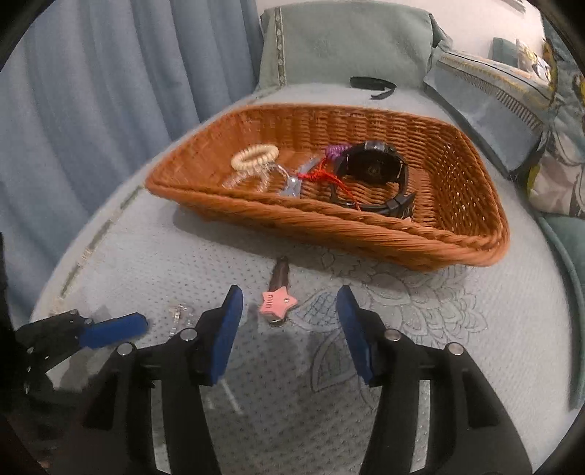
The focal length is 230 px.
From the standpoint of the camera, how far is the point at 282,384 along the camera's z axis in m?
0.11

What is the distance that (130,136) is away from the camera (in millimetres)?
467

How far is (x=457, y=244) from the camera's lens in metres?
0.09

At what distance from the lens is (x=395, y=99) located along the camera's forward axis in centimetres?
52.2

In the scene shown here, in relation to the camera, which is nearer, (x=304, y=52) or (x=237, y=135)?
(x=237, y=135)

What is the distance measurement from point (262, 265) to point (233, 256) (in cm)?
2.9

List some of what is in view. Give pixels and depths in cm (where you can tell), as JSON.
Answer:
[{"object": "cream coiled hair tie", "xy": [255, 156]}, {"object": "shallow orange-brown wicker basket", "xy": [365, 234], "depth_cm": 10.4}, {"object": "pale blue-green quilted bedspread", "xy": [512, 335]}, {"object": "black wristwatch", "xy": [376, 170], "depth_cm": 17.2}, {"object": "purple coiled tie", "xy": [334, 150]}, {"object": "red cord", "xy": [325, 178]}]

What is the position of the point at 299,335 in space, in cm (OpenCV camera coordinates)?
(0.5, 6.2, 13.2)

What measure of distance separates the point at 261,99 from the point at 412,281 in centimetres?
71.5

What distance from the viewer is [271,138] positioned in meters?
0.28

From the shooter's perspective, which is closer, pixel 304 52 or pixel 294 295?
pixel 294 295

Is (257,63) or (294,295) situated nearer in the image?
(294,295)

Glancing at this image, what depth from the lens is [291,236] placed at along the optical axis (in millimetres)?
175

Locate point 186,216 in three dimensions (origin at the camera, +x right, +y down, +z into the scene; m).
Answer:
(-0.116, -0.023, 0.230)

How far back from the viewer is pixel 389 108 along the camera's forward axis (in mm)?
440

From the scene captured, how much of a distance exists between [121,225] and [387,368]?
334 mm

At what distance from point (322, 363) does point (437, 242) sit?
9.3cm

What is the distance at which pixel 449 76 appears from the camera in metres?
0.47
